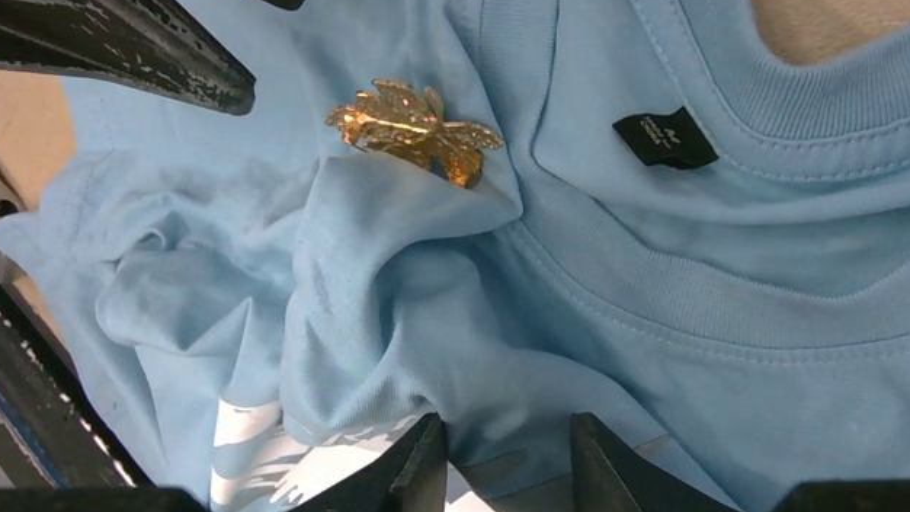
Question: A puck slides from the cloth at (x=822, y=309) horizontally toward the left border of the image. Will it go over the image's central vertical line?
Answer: Yes

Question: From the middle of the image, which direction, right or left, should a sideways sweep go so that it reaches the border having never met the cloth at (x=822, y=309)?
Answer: Left

